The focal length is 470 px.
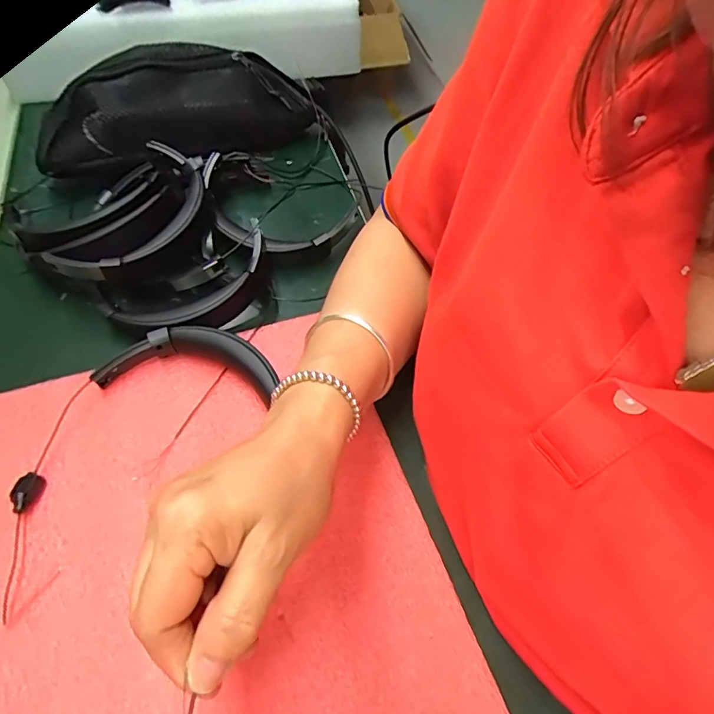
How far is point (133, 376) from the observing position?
0.344 m

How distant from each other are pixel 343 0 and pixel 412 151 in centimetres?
46.1

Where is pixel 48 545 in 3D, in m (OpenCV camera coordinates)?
(-0.186, 0.113, 0.282)

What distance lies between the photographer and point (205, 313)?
0.356 meters

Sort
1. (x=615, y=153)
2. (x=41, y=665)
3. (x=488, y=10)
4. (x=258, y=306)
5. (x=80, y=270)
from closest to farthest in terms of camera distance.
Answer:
(x=615, y=153) → (x=488, y=10) → (x=41, y=665) → (x=80, y=270) → (x=258, y=306)

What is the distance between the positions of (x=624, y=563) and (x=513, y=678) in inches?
4.89

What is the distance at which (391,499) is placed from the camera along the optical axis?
0.308 m

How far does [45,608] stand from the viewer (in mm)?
264

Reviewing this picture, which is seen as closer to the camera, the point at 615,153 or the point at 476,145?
the point at 615,153

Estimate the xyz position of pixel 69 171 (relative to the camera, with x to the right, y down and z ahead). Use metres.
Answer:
(-0.264, -0.170, 0.431)

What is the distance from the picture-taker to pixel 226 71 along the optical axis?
1.533ft

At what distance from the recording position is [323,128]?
56.0 centimetres

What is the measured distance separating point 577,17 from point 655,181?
0.082 metres

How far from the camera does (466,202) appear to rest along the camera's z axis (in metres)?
0.247

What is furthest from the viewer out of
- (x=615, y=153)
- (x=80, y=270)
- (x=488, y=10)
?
(x=80, y=270)

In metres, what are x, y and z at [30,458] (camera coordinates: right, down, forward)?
(-0.217, 0.067, 0.312)

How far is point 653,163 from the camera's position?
0.152 meters

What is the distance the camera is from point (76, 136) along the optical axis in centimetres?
40.2

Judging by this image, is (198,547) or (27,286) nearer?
(198,547)

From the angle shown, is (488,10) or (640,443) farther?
(488,10)

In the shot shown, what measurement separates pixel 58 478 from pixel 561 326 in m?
0.313

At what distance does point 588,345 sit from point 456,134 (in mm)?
130

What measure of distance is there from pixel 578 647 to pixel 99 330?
0.398 metres
